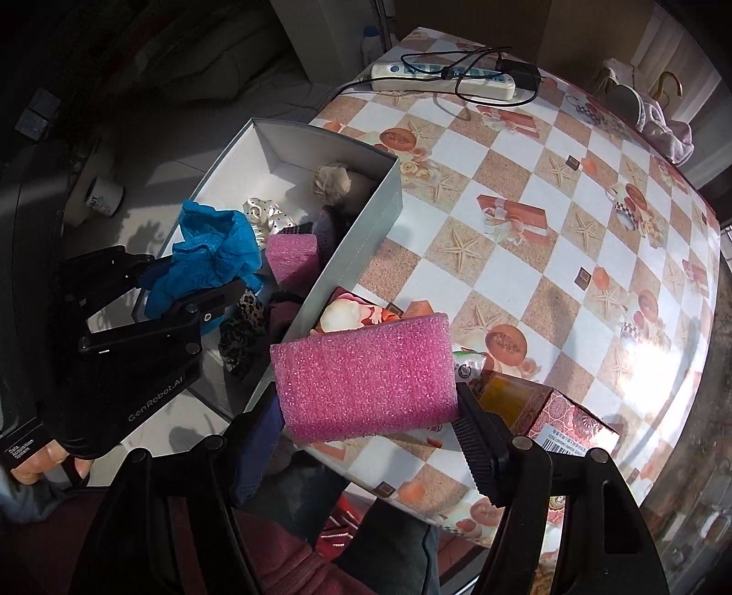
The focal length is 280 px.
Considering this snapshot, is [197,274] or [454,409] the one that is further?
[197,274]

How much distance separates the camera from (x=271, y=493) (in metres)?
0.346

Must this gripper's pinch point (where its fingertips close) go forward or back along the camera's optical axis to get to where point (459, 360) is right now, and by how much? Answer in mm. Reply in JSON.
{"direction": "forward", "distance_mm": 102}

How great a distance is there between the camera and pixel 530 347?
27.8 centimetres

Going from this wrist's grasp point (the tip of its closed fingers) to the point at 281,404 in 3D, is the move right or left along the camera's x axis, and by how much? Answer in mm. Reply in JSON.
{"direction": "left", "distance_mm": 35}

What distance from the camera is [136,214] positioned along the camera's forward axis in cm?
118.8

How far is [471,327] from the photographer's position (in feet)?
0.961

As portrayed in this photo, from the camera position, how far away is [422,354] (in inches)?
3.94

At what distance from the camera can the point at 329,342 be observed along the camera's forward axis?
0.337 feet

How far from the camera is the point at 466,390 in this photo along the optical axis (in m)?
0.104

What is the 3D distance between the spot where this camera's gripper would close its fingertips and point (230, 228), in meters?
0.114

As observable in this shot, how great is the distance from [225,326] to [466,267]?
28.0 cm

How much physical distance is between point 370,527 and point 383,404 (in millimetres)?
394

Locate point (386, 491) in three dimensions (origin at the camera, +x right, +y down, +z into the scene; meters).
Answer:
(0.021, 0.206, 0.279)

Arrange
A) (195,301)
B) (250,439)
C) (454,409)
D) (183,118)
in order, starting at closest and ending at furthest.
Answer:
1. (250,439)
2. (454,409)
3. (195,301)
4. (183,118)

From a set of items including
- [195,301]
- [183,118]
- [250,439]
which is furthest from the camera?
[183,118]

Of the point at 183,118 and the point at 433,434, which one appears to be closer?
the point at 433,434

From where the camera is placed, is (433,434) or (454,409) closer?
(454,409)

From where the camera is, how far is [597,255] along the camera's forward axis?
27.2cm

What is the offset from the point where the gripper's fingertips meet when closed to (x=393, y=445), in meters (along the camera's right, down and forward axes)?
(0.026, 0.109, 0.156)

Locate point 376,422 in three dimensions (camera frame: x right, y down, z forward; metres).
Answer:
(0.003, 0.041, 0.101)

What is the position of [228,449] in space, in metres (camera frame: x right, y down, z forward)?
(-0.043, 0.042, 0.072)

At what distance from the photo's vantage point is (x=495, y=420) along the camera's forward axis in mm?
86

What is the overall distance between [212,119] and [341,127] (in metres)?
1.447

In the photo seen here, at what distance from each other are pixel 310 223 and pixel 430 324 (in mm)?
230

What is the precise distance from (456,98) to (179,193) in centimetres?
139.3

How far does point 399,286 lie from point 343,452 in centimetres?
19.8
